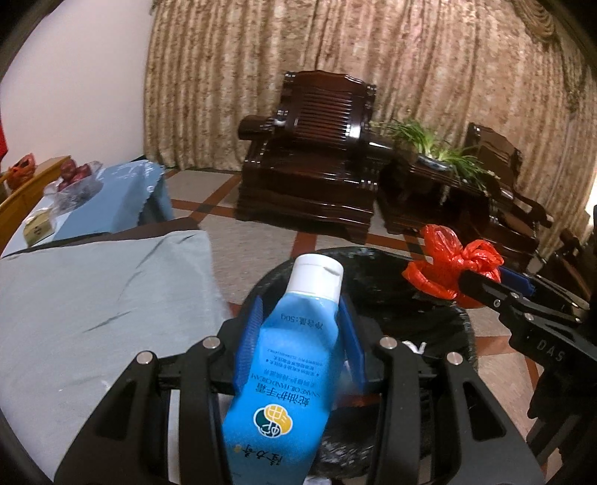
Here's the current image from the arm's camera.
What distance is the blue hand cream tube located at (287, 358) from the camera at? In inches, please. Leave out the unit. 3.4
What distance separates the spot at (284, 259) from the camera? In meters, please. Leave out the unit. 1.165
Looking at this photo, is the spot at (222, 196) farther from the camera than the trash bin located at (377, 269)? yep
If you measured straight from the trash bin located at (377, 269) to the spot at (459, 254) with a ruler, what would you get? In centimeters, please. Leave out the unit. 25.5
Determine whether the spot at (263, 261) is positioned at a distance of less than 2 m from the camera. yep
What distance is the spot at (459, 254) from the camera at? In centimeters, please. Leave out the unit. 14.3
